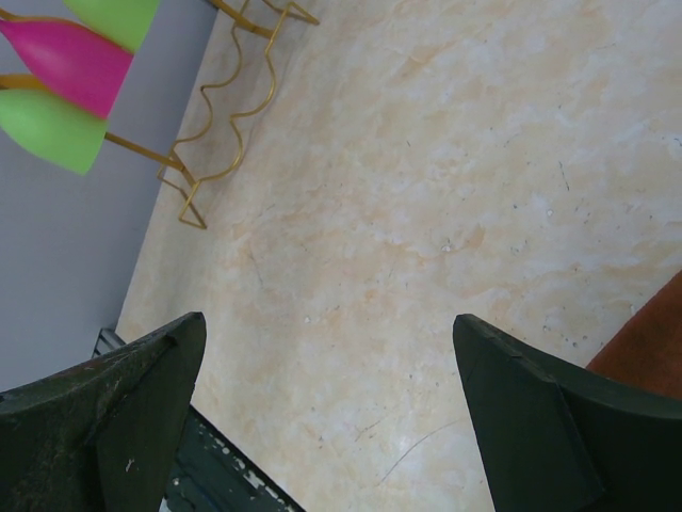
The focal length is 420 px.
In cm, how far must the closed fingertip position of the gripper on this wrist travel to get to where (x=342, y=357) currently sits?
25.8

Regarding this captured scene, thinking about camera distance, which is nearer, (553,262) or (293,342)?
(553,262)

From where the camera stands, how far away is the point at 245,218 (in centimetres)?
57.2

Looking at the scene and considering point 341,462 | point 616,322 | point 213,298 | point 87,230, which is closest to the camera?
point 616,322

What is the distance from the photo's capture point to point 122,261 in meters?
0.839

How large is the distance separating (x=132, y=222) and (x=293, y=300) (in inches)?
21.22

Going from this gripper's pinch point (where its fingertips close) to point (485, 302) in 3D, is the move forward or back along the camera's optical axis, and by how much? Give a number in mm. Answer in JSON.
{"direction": "forward", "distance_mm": 166}

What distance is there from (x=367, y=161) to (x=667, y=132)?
253 mm

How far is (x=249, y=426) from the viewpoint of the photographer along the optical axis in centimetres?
46.3

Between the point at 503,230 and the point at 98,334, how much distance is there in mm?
816

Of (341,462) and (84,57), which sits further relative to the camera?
(84,57)

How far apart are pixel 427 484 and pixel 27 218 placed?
777 millimetres

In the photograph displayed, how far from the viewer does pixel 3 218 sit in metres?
0.699

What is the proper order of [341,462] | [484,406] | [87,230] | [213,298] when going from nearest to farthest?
[484,406] → [341,462] → [213,298] → [87,230]

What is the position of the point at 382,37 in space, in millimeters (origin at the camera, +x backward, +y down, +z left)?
(-470, -251, -47)

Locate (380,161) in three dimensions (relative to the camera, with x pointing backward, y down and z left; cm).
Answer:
(-42.4, -9.9, -4.1)

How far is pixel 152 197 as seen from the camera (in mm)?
860

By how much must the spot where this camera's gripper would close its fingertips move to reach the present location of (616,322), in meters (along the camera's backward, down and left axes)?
(-0.106, 0.019, -0.174)

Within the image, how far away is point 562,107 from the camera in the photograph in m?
0.311

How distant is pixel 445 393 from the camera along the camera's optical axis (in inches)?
12.56

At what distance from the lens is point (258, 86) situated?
25.10 inches

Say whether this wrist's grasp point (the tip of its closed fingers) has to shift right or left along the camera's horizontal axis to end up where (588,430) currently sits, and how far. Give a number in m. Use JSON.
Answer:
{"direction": "right", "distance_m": 0.046}

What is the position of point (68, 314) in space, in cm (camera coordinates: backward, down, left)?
(-78.9, 10.4, 51.9)

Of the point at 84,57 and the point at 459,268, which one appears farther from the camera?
the point at 84,57

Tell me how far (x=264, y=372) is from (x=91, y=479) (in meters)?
0.400

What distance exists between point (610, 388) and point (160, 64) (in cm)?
95.4

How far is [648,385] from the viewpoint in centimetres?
22.9
